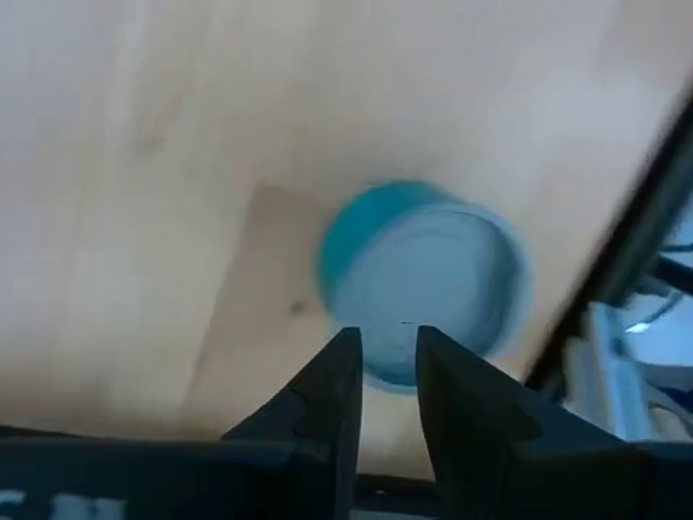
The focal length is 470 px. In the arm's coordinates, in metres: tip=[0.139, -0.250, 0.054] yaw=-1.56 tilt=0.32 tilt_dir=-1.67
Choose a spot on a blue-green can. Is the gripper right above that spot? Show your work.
Blue-green can: pixel (423, 282)
Where the gripper would land: (336, 285)
Error right in the image ~ 0.028 m
Error up in the image ~ -0.001 m
Image right, in the arm's axes = (cos(yaw), sin(yaw)) = (cos(-1.56), sin(-1.56)) = (0.011, -1.000)
Image up, in the arm's axes = (-sin(yaw), cos(yaw)) = (1.000, 0.011)
Move = error right * image right + error up * image up = 0.028 * (0.011, -1.000) + (-0.001) * (1.000, 0.011) = (-0.001, -0.028) m
New position = tip + move = (0.139, -0.250) + (-0.001, -0.028) = (0.138, -0.278) m
Length of the move = sqrt((-0.001)**2 + (-0.028)**2) = 0.028 m
Lined up (within 0.02 m)? 0.028 >= 0.02, so no
